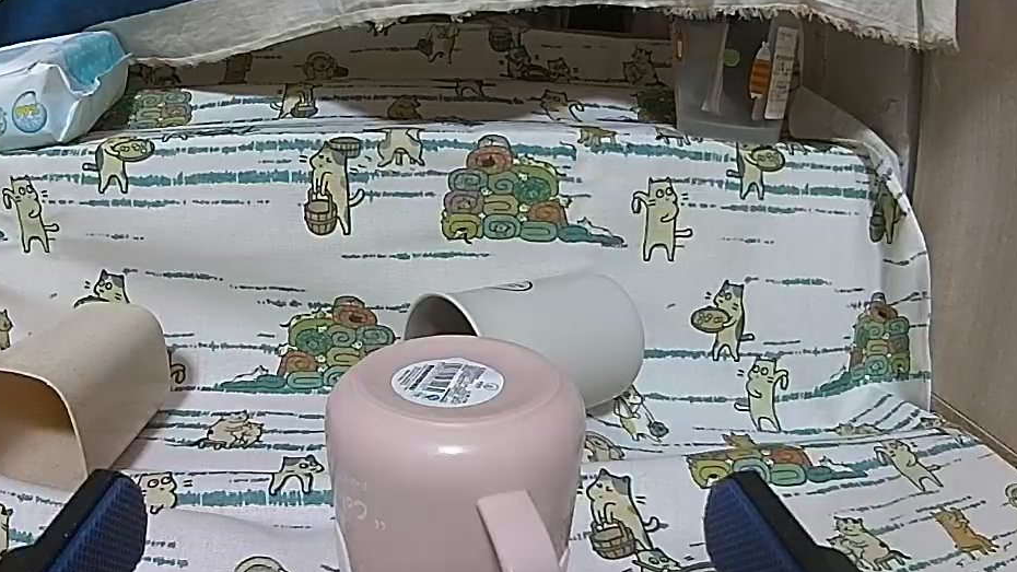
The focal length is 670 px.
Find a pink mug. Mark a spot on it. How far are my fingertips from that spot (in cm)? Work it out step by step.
Where the fingertips would meet: at (434, 466), depth ≈ 12.9 cm
Pink mug: at (456, 495), depth ≈ 17.7 cm
Forward = object depth - fingertip depth = 17.7 - 12.9 = 4.8 cm
Right of the fingertips ≈ 0.6 cm
Down from the fingertips ≈ 2.2 cm
Distance = √(forward² + right² + down²) = √(4.8² + 0.6² + 2.2²) = 5.3 cm
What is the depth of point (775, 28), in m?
0.347
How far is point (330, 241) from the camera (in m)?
0.380
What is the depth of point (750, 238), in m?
0.393
